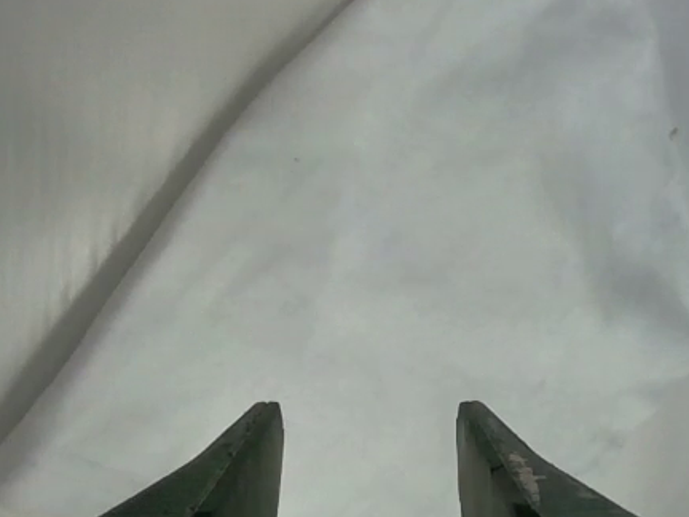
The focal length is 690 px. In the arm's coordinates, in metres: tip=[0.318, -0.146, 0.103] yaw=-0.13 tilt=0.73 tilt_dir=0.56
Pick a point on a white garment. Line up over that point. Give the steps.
White garment: pixel (482, 216)
Spot straight below the gripper: (202, 281)
Error right in the picture ≈ 0.120 m
Error up in the picture ≈ 0.001 m
Picture right, in the arm's axes = (cos(yaw), sin(yaw)) = (cos(-0.13), sin(-0.13)) = (0.992, -0.130)
Picture up, in the arm's axes = (-sin(yaw), cos(yaw)) = (0.130, 0.992)
Move = error right * picture right + error up * picture up = 0.120 * (0.992, -0.130) + 0.001 * (0.130, 0.992) = (0.119, -0.015) m
Goal = tip + move = (0.318, -0.146) + (0.119, -0.015) = (0.437, -0.161) m
Length of the move = sqrt(0.119^2 + (-0.015)^2) = 0.120 m
Lined up to begin with (within 0.02 m)? 0.120 >= 0.02, so no
